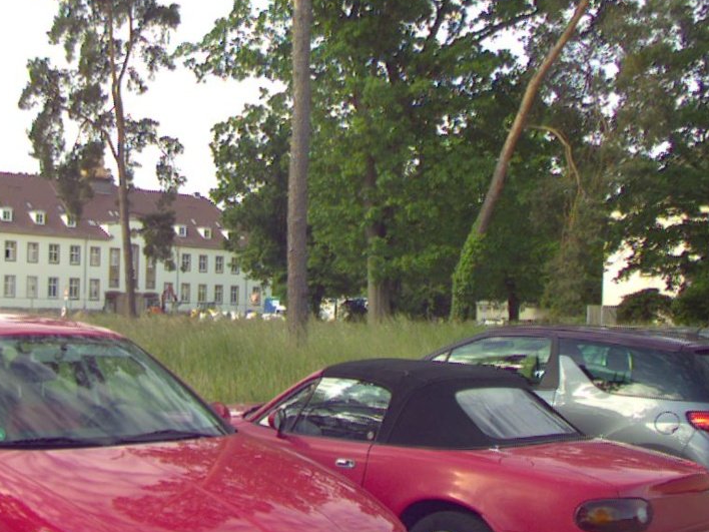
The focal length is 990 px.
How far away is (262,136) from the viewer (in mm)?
76997

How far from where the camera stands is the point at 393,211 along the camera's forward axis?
1939 inches

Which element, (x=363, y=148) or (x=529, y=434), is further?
(x=363, y=148)

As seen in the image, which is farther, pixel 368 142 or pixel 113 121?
pixel 113 121

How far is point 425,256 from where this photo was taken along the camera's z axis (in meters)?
47.3

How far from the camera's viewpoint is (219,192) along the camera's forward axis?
75930mm

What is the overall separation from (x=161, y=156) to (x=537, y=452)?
53.6 meters

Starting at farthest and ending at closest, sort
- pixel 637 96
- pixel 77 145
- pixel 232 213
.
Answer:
pixel 232 213 → pixel 77 145 → pixel 637 96

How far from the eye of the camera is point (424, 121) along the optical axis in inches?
2304

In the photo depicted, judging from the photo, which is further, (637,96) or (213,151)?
(213,151)

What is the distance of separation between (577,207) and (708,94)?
14742 mm

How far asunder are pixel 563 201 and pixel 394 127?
7973mm

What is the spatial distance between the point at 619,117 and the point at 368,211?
443 inches

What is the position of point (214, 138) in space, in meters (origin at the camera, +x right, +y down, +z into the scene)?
(-10.92, -9.46, 76.89)

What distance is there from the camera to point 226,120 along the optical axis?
251 ft

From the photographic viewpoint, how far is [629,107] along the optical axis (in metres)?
43.9

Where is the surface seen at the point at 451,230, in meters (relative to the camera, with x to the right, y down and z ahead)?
(4.16, -1.51, 47.70)

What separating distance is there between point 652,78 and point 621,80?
1092 millimetres

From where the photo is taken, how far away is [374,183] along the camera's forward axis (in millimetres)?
47588

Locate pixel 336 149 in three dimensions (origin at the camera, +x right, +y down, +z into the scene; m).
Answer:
(-0.99, -5.24, 47.76)

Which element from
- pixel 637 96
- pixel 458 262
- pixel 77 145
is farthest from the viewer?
pixel 77 145

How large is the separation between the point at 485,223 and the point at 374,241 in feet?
17.4

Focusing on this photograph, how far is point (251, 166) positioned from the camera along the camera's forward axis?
238 feet
